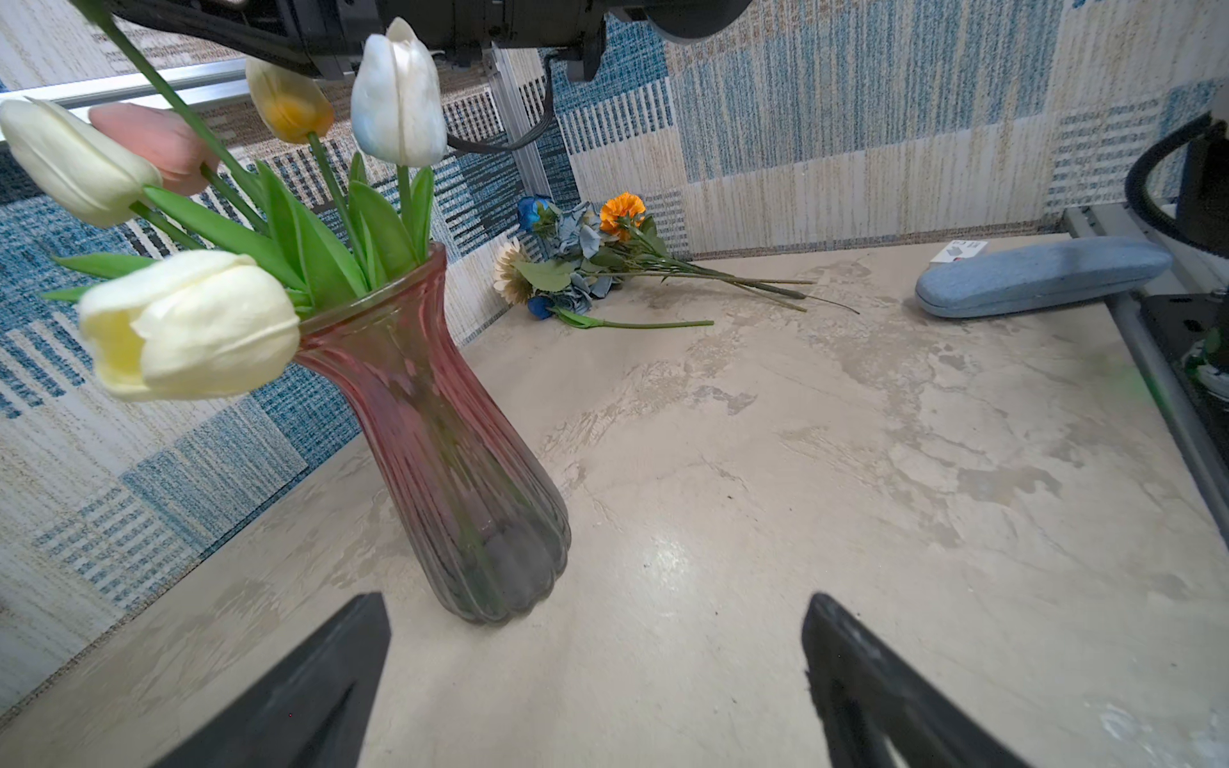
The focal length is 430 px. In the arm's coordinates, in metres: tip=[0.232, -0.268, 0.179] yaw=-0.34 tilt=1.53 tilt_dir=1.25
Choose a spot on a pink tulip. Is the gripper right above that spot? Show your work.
Pink tulip: at (152, 136)
Spot straight below the gripper: below the picture
Gap right in the picture ≈ -0.152 m
Gap up in the picture ≈ 0.154 m
Picture right, in the arm's axes = (cos(yaw), sin(yaw)) = (cos(-0.34), sin(-0.34)) = (0.943, -0.333)
Picture up, in the arm's axes = (-sin(yaw), cos(yaw)) = (0.333, 0.943)
Move = gap right × picture right + gap up × picture up = -0.152 × (0.943, -0.333) + 0.154 × (0.333, 0.943) = (-0.092, 0.196) m
Target = tip + move = (0.232, -0.268) + (-0.092, 0.196) = (0.140, -0.072) m
Length of the move = √((-0.092)² + 0.196²) = 0.217 m
Lined up (within 0.02 m)? 0.217 ≥ 0.02, so no
